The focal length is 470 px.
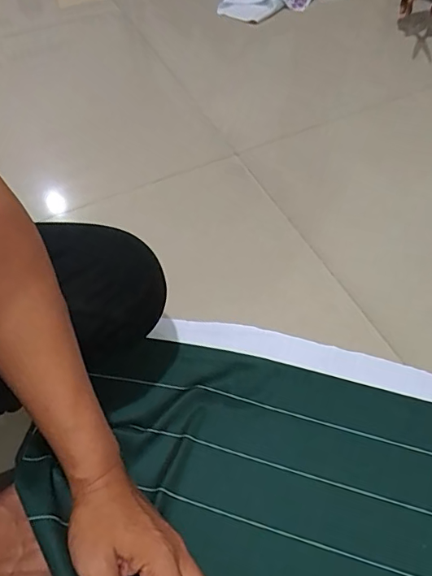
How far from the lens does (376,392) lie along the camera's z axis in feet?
1.817

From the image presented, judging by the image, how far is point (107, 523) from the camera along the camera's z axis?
1.217 ft

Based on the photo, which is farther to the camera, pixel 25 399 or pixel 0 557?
pixel 0 557

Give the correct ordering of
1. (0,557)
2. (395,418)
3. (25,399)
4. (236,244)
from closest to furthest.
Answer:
1. (25,399)
2. (0,557)
3. (395,418)
4. (236,244)

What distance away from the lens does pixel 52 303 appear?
38.5cm

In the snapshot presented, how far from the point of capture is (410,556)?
18.09 inches

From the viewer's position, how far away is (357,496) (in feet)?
1.613

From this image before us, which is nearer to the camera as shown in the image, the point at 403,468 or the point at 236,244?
the point at 403,468

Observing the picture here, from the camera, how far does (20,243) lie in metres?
0.368

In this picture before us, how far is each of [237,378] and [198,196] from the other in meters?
0.316

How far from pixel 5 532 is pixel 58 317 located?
211 mm

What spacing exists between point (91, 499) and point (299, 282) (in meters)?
0.383

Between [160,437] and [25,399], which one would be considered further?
[160,437]

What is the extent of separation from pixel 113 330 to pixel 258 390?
0.195m

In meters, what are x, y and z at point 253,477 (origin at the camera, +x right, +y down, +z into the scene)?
(0.040, 0.202, 0.507)

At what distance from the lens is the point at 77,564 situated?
14.20 inches

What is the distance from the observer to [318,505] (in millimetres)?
489

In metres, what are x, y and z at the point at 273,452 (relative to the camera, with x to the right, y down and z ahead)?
(0.063, 0.180, 0.518)

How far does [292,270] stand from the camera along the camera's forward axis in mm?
650

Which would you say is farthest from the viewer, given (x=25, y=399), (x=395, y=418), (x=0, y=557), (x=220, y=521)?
(x=395, y=418)

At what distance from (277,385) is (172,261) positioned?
0.244 metres

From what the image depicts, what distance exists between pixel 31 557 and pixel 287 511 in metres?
0.248

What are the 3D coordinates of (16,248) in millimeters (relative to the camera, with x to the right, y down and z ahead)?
(-155, -31, 363)
